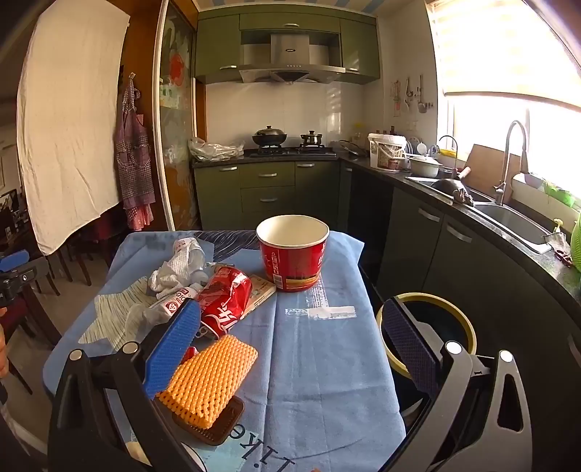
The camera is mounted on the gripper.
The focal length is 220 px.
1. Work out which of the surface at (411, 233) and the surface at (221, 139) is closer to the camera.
The surface at (411, 233).
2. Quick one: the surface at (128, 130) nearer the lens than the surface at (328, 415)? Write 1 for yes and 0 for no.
0
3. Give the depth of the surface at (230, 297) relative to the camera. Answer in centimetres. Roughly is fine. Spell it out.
Thirty-one centimetres.
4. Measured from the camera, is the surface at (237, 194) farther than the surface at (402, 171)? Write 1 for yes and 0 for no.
1
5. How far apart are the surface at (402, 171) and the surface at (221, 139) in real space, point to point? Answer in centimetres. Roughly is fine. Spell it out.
One hundred seventy-seven centimetres.
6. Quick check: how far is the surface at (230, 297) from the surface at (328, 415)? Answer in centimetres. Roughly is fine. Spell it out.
Twenty-one centimetres.
